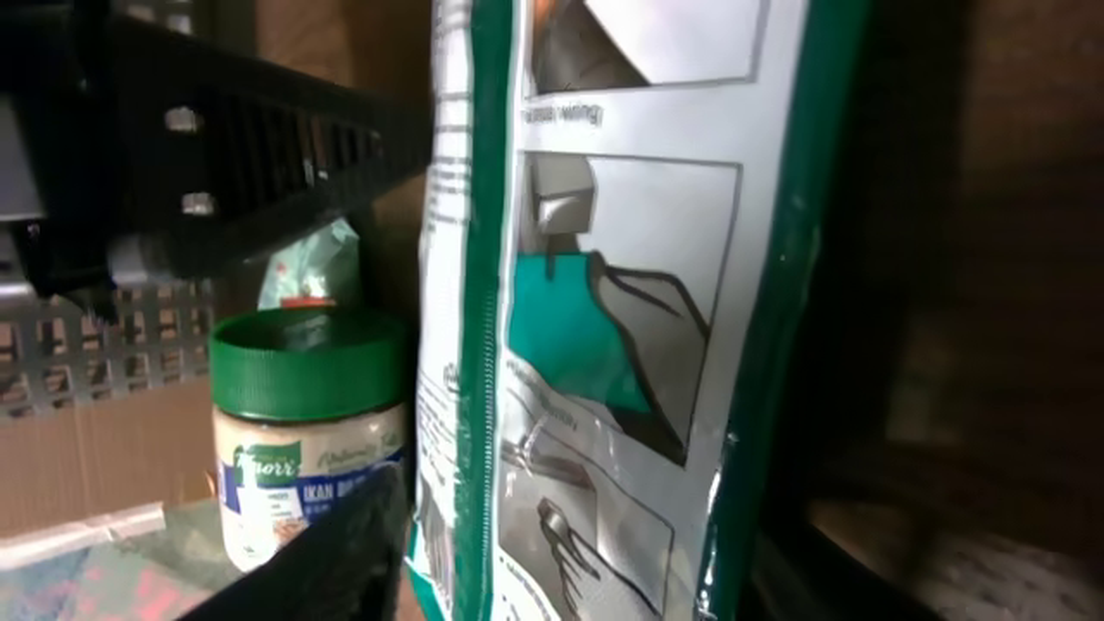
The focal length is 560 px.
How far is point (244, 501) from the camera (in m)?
0.182
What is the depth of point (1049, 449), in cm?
5.9
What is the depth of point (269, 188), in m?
0.152
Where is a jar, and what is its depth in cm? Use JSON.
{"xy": [307, 364], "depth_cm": 17.7}
